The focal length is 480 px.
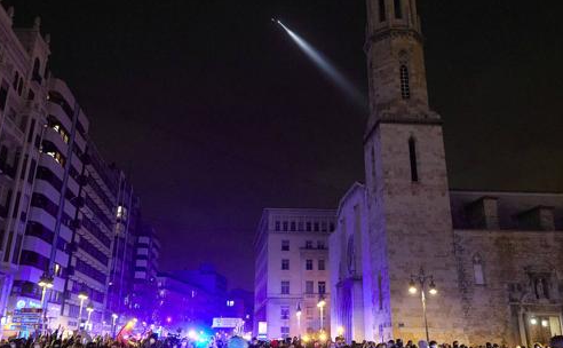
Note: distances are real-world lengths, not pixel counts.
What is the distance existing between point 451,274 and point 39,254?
3427 cm

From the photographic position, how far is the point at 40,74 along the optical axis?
1616 inches

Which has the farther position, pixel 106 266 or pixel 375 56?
pixel 106 266

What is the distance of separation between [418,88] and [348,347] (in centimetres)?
2482

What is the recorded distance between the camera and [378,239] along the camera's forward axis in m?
38.4

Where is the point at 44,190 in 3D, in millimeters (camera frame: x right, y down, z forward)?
(-21842, 1515, 43347)

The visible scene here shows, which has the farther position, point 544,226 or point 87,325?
point 87,325

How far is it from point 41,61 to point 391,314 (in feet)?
118

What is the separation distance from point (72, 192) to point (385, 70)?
3694 centimetres

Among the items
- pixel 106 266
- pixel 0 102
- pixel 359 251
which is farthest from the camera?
pixel 106 266

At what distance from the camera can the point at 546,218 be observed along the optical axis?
133 ft

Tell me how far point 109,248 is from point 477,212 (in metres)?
56.0

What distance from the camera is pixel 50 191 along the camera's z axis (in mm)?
44819

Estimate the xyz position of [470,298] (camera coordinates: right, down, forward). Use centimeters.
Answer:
(1409, 922, 3599)

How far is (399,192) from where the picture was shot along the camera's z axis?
3726 centimetres

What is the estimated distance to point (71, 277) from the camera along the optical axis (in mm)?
53504

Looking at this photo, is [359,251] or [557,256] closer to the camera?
[557,256]

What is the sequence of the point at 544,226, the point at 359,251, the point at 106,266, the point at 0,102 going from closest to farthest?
the point at 0,102
the point at 544,226
the point at 359,251
the point at 106,266

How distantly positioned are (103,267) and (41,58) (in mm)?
38279

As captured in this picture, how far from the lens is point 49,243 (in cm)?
4533

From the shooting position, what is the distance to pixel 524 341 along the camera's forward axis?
35308 millimetres

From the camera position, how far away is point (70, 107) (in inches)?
1992

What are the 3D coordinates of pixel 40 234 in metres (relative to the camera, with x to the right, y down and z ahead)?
(-21.73, 5.41, 42.61)
